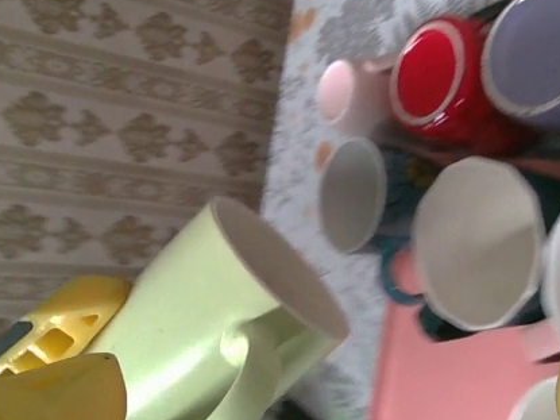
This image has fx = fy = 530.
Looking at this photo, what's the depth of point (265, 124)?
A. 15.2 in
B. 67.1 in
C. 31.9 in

C

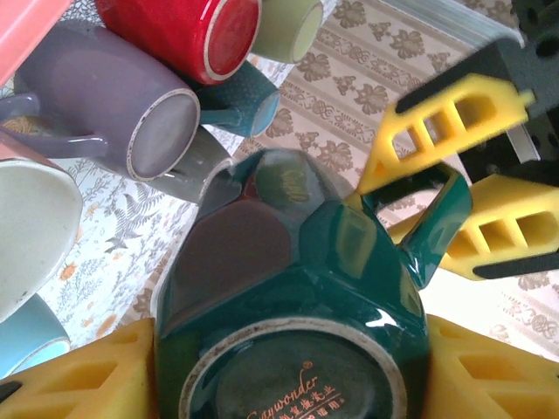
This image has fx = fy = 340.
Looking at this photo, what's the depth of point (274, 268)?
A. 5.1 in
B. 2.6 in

B

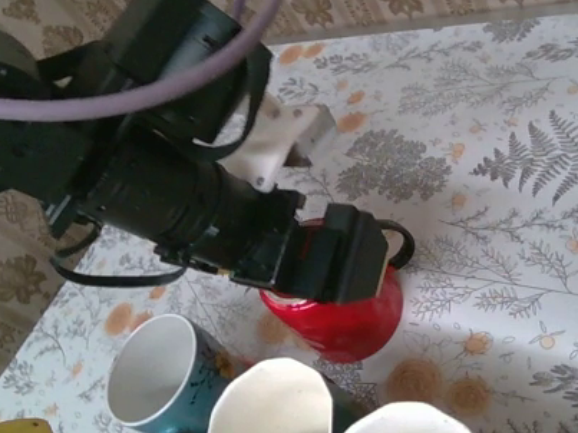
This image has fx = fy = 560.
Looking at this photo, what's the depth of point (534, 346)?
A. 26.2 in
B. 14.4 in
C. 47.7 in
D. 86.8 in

B

